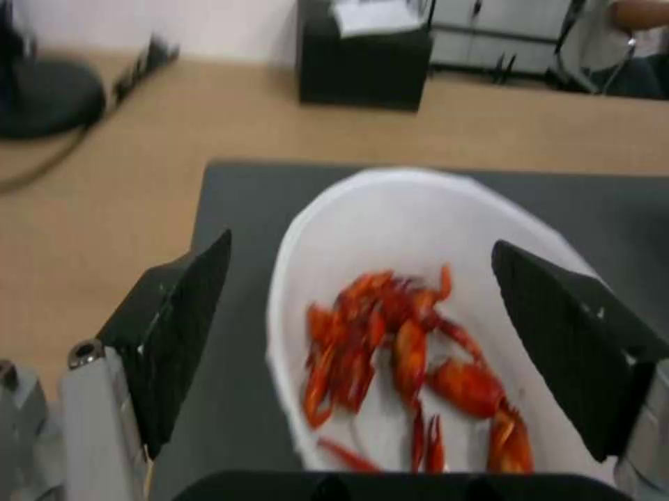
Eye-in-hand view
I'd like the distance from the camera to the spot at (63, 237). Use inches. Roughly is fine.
About 13 inches.

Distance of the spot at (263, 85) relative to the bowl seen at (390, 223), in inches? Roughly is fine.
The distance is about 15 inches.

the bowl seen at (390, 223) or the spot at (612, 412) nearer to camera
The spot at (612, 412) sits closer.

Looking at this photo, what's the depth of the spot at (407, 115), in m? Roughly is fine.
I'd say 0.56 metres.

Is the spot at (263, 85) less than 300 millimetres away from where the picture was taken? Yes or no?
no

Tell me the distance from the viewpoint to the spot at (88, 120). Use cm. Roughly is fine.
I'd estimate 44 centimetres.

